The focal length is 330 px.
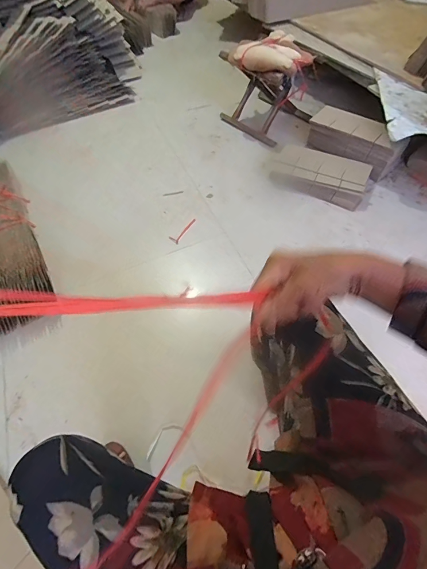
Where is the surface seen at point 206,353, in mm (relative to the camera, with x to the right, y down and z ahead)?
(-21, 192, 942)

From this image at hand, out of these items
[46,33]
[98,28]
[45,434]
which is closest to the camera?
[45,434]

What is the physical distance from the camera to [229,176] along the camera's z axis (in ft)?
4.297

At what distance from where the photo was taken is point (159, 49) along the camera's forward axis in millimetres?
1956

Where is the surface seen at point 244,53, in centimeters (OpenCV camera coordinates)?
(11.9, -90.3, 124.2)

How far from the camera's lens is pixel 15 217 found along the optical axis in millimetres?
1094

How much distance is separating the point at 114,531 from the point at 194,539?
89mm

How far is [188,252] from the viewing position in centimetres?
108.9

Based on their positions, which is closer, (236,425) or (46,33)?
(236,425)

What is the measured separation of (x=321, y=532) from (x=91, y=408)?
69.9cm

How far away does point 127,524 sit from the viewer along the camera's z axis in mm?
375

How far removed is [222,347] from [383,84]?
1118 mm

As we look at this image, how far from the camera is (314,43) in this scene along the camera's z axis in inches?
56.32

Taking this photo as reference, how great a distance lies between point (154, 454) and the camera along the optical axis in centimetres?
79.4

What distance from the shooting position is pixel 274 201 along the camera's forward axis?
1.226 metres

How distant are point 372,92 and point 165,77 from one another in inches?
43.82

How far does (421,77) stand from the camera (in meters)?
1.169

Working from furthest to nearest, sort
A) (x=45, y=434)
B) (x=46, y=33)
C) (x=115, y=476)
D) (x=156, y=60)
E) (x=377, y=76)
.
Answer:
(x=156, y=60)
(x=46, y=33)
(x=377, y=76)
(x=45, y=434)
(x=115, y=476)

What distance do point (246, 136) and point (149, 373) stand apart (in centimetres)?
109.8

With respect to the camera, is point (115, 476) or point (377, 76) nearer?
point (115, 476)

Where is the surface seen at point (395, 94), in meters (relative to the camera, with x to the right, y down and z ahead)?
(0.639, -0.670, 1.139)

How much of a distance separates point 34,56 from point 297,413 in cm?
177.3
